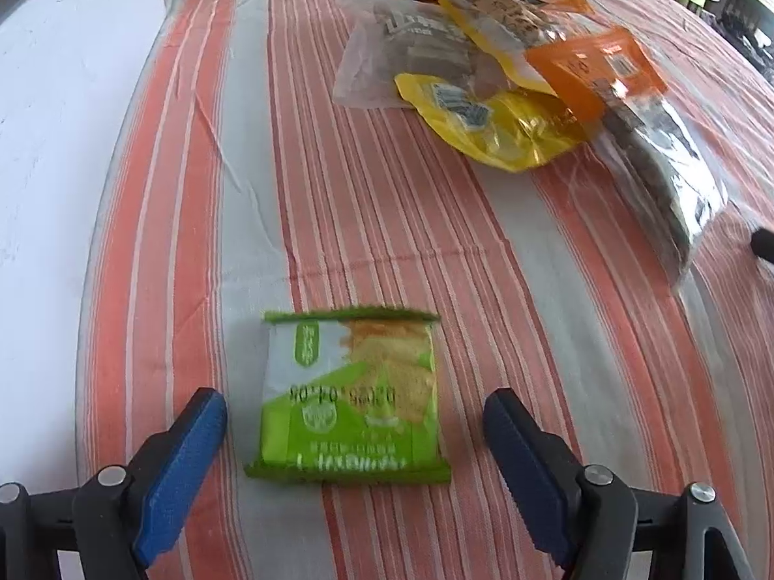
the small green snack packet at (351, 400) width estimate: 5.1 cm
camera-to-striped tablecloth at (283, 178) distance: 15.9 cm
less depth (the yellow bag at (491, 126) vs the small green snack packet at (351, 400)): the small green snack packet
